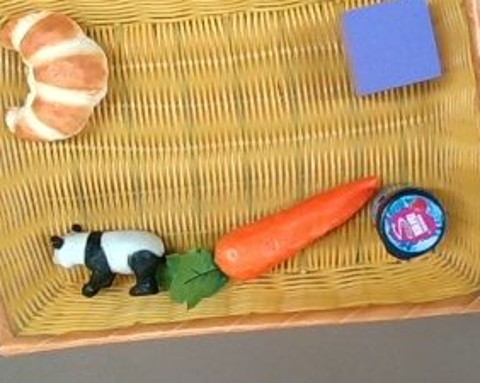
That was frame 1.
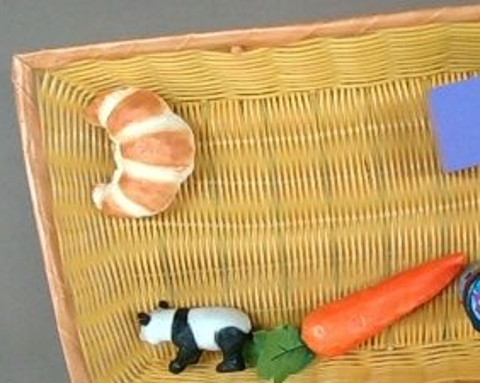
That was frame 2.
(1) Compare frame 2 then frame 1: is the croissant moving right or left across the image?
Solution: left
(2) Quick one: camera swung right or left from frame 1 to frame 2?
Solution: left
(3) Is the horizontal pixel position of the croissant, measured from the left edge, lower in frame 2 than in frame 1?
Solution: no
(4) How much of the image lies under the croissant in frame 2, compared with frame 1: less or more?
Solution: less
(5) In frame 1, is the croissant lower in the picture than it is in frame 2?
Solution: no
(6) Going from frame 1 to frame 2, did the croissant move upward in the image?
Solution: no
